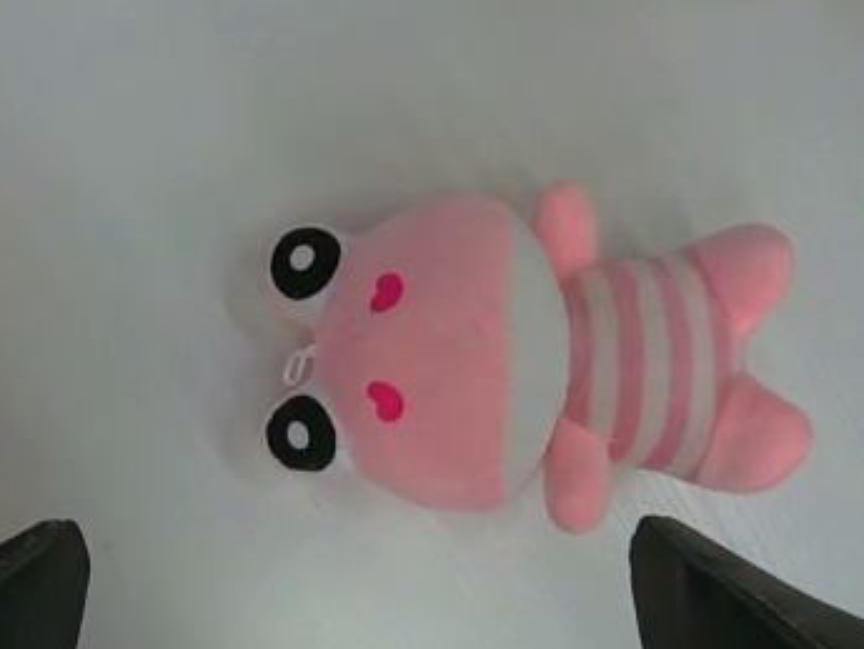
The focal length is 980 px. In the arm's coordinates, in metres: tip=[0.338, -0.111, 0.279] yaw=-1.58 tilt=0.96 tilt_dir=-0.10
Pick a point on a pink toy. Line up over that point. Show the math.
Pink toy: pixel (482, 354)
Going straight down, the gripper lands at: (288, 520)
Gap right in the picture ~ 0.062 m
Gap up in the picture ~ 0.058 m
Picture right, in the arm's axes = (cos(yaw), sin(yaw)) = (cos(-1.58), sin(-1.58)) = (-0.009, -1.000)
Picture up, in the arm's axes = (-sin(yaw), cos(yaw)) = (1.000, -0.009)
Move = gap right * picture right + gap up * picture up = 0.062 * (-0.009, -1.000) + 0.058 * (1.000, -0.009) = (0.057, -0.063) m
New position = tip + move = (0.338, -0.111) + (0.057, -0.063) = (0.395, -0.174) m
Length of the move = sqrt(0.057**2 + (-0.063)**2) = 0.085 m
Lined up already (within 0.02 m)? 0.085 >= 0.02, so no
